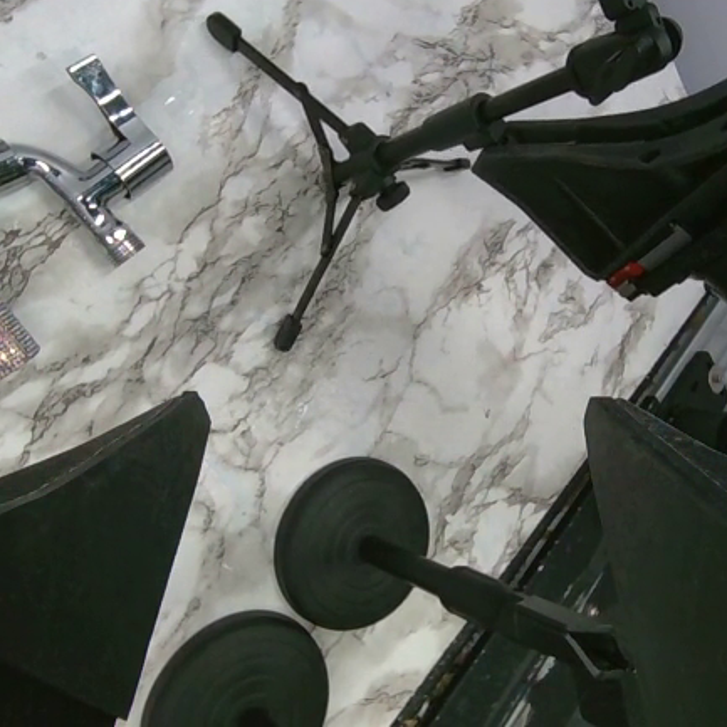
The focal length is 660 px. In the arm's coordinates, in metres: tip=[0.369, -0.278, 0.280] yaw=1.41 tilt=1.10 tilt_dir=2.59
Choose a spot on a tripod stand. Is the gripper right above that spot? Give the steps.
Tripod stand: pixel (603, 64)
Going straight down, the gripper lands at: (134, 402)
Offset right in the picture ≈ 0.110 m
Offset up in the picture ≈ 0.127 m
Picture right, in the arm's axes = (cos(yaw), sin(yaw)) = (cos(1.41), sin(1.41)) = (0.160, 0.987)
Picture up, in the arm's axes = (-sin(yaw), cos(yaw)) = (-0.987, 0.160)
Move = offset right · picture right + offset up · picture up = 0.110 · (0.160, 0.987) + 0.127 · (-0.987, 0.160) = (-0.108, 0.129) m
Target = tip + move = (0.369, -0.278) + (-0.108, 0.129) = (0.261, -0.149) m
Length of the move = √((-0.108)² + 0.129²) = 0.168 m
Lined up (within 0.02 m)? 0.168 ≥ 0.02, so no
